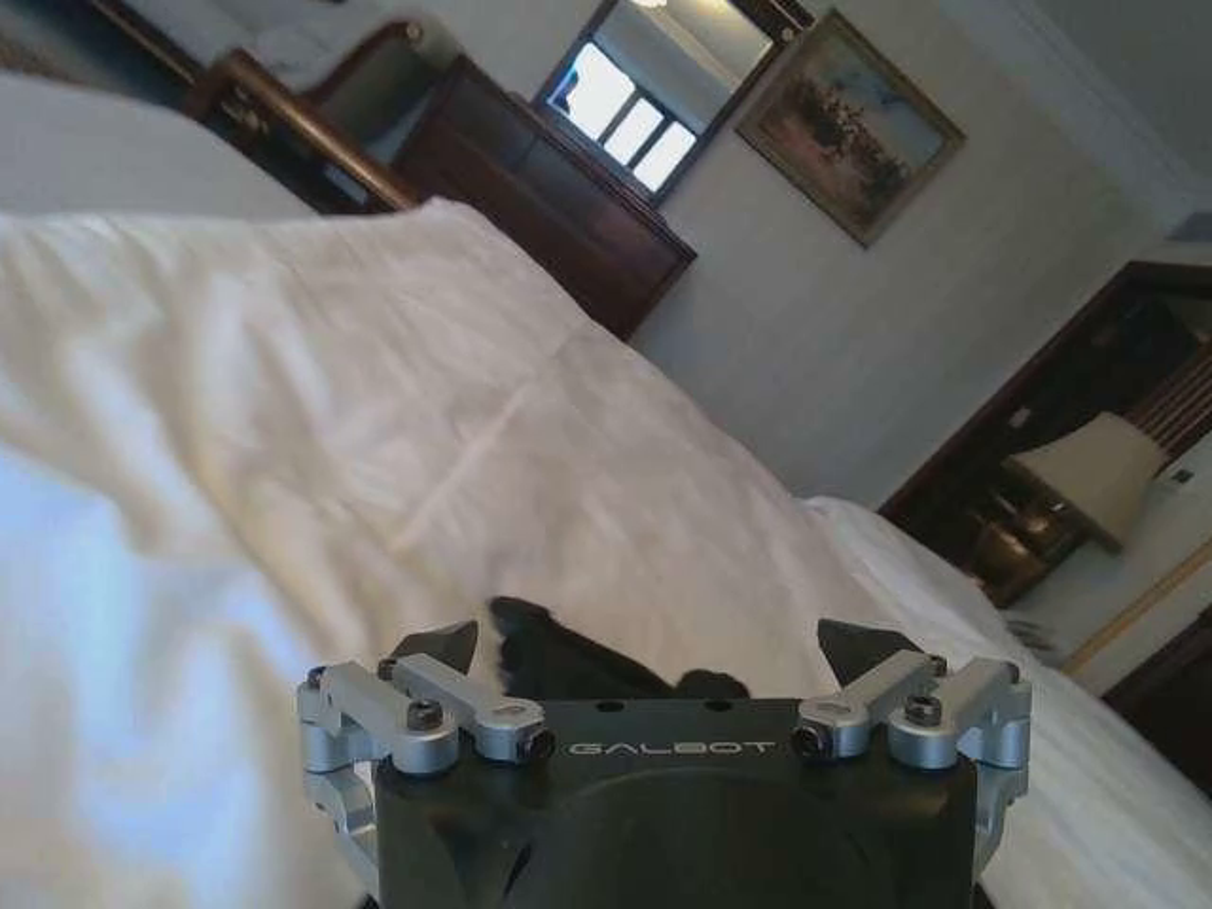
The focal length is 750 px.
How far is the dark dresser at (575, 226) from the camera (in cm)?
281.1
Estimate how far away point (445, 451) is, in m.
0.503
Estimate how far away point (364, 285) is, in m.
0.704
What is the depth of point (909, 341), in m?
3.454
